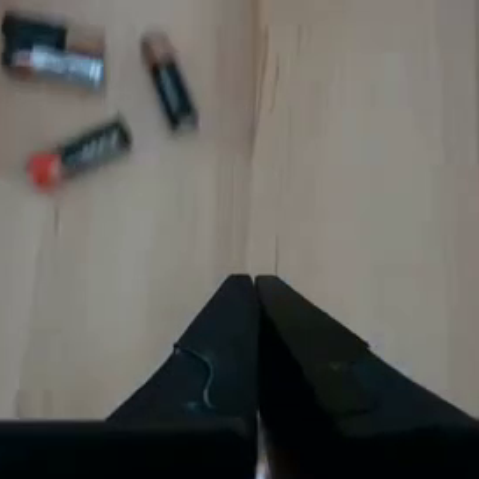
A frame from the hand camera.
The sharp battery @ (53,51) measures 3 centimetres across.
